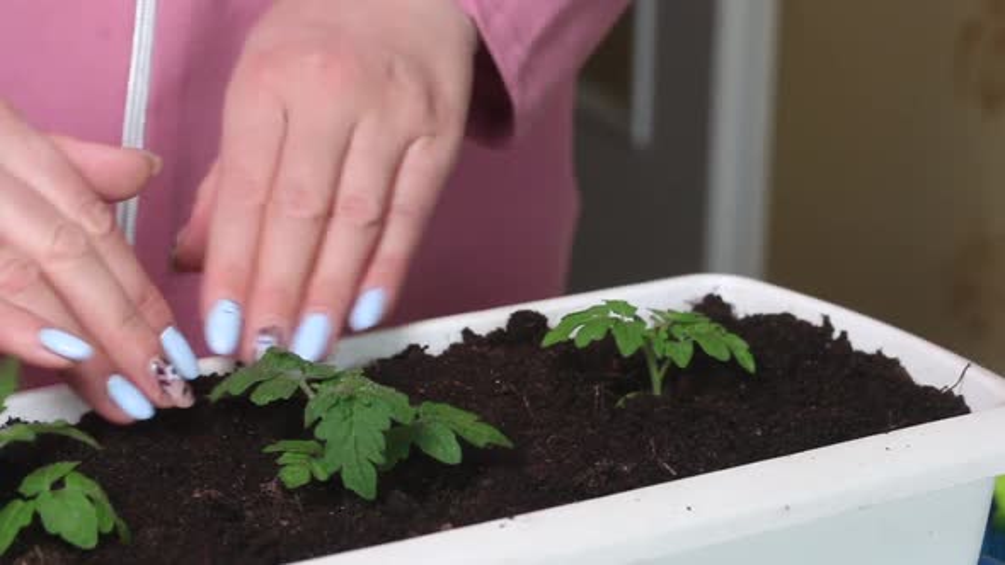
The small sprout at pixel (353, 421) sits 62 centimetres from the camera.
The serrated green leaf at pixel (355, 441) lies at roughly 62 centimetres from the camera.
When pixel (348, 445) and pixel (385, 19) are compared by distance to the camera, the closer is pixel (348, 445).
Relative to the camera, pixel (411, 353) sits at a depth of 75 centimetres.
The z-distance from the camera to pixel (264, 239) is 70 centimetres.
The distance of the small sprout at pixel (353, 421) from pixel (385, 19) is about 19 centimetres.
Pixel (348, 445) and pixel (411, 353) are 13 centimetres apart.
